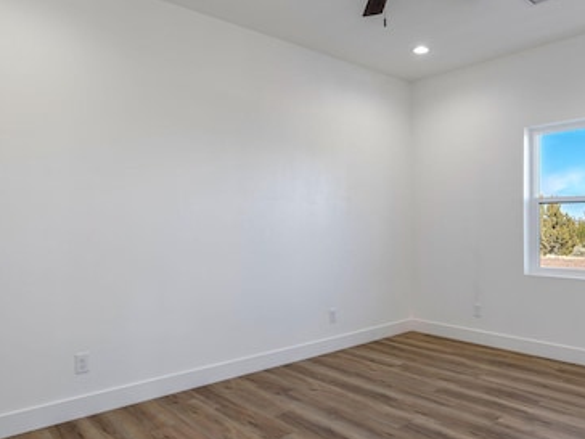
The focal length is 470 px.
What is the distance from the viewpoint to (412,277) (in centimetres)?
515

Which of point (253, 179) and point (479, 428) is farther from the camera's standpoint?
point (253, 179)

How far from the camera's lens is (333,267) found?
14.8ft

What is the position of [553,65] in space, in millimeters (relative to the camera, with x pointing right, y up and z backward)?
(2298, 1360, -3857)

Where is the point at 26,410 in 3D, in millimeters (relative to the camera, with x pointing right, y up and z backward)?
(-1544, -1141, -3106)

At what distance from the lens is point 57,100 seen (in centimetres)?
326

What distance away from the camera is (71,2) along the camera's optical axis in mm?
3312

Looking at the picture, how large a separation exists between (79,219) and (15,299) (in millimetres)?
583

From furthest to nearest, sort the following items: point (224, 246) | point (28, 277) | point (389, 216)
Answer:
1. point (389, 216)
2. point (224, 246)
3. point (28, 277)

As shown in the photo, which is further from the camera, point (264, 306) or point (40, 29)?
point (264, 306)

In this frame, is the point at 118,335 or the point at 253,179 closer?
the point at 118,335

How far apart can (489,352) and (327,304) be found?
1580 millimetres

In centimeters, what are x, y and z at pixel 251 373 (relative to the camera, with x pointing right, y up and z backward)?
(-31, -126, -394)

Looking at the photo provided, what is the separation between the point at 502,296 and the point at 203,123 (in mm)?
3069

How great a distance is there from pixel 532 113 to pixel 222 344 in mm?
3342

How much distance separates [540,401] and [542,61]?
2.87m

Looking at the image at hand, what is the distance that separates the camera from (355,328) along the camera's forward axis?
4695mm

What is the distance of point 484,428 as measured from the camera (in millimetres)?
2626

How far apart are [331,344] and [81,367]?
2.10 m

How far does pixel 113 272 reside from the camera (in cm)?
343

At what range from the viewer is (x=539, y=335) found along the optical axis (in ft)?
13.0

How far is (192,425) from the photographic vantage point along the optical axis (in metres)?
3.01

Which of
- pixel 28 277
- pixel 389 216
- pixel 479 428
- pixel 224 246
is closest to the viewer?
pixel 479 428
